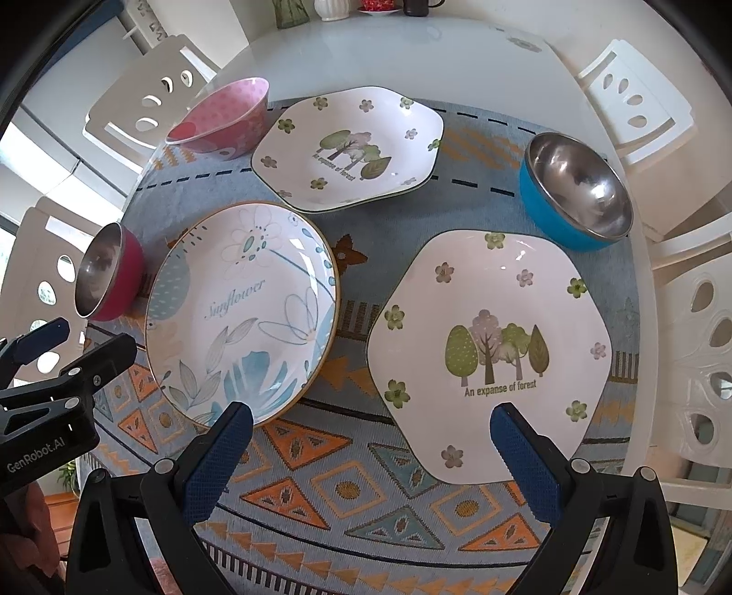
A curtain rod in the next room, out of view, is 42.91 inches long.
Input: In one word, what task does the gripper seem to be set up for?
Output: Grasping
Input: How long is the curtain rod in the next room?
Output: 42.91 inches
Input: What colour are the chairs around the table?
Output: White or off-white
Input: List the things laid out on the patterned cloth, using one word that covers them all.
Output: Dishes
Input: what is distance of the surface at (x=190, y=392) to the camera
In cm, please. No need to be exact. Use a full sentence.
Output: The camera is separated from the surface at (x=190, y=392) by 21 centimetres.
